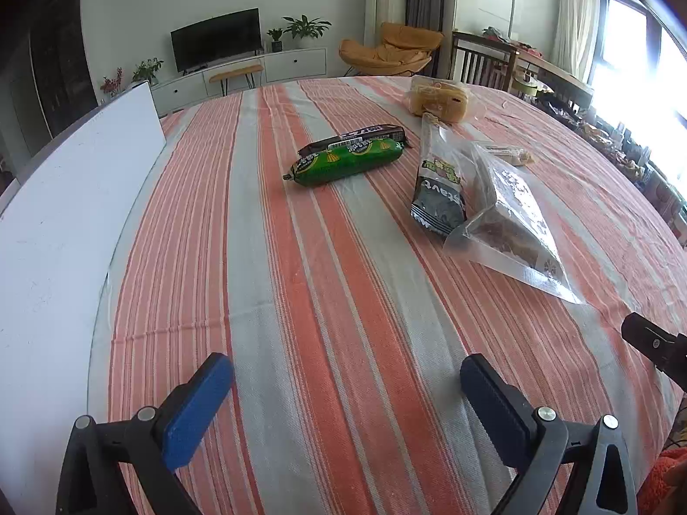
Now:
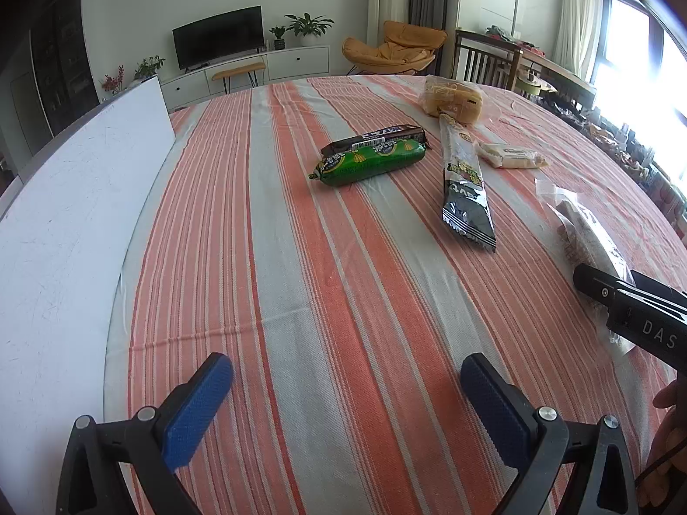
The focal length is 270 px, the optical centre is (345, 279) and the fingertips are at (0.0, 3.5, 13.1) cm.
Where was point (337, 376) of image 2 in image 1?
[295, 370]
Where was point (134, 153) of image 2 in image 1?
[123, 157]
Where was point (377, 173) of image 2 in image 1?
[352, 173]
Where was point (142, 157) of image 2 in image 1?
[131, 160]
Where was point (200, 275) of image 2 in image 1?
[177, 272]
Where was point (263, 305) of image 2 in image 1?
[231, 301]
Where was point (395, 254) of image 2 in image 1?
[363, 251]
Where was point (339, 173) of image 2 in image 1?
[312, 173]
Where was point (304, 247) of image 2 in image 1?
[274, 245]
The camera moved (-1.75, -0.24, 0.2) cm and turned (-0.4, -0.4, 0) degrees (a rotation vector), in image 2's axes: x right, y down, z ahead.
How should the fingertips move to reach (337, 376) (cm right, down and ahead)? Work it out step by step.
In image 1: (295, 370)
Lens distortion: small
With the camera's turn undone = (295, 370) rotated by (0.4, 0.4, 0) degrees = (297, 368)
Shift in x = 297 − 337 = -40 px
Pixels from centre = 297 − 345 = -48 px
Depth = (focal length × move right − pixels from centre × move ahead) ÷ shift = (270 × (-1.75) − (-48) × 0.2) ÷ (-40) = (-472.5 − (-9.6)) ÷ (-40) = -462.9 ÷ (-40) = 11.6 cm
Right of the camera ≈ -0.4 cm
Down from the camera ≈ 4.4 cm
From the fingertips = (right, down, depth) − fingertips = (-0.4, 4.4, 11.6) − (0.0, 3.5, 13.1) = (-0.4, 0.9, -1.5) cm
If I closed now, would that point be between the fingertips? yes
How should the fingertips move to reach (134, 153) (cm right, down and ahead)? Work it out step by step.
In image 1: (123, 157)
Lens distortion: too large to triangulate
Depth ≈ 16.7 cm
Right of the camera ≈ -19.0 cm
Down from the camera ≈ -11.3 cm
From the fingertips = (right, down, depth) − fingertips = (-19.0, -11.3, 16.7) − (0.0, 3.5, 13.1) = (-19.0, -14.8, 3.6) cm
If I closed now, would that point be between the fingertips? no
